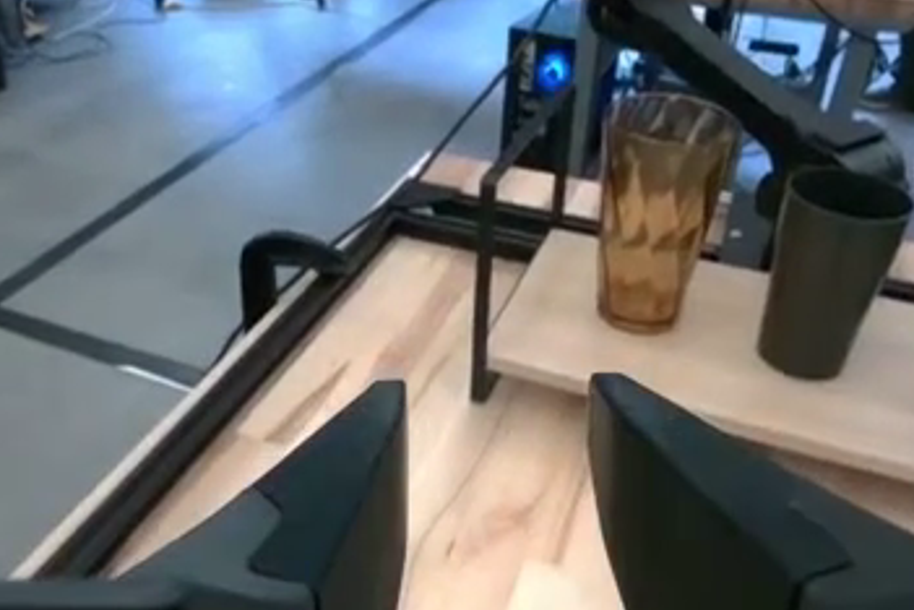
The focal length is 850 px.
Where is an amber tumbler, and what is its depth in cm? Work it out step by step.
Position in the image: (673, 136)
Edges: (660, 331), (674, 94)
Span in the image = √((674 - 660)² + (331 - 94)²) = 237 px
Actual span ≈ 17.2 cm
Depth = focal length · actual span / span in the image = 850 · 17.2 / 237 = 61.7 cm
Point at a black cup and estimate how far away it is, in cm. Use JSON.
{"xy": [852, 235], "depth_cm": 52.0}
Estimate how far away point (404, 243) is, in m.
0.818
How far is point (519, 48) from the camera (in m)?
2.777
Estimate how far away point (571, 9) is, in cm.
295.4
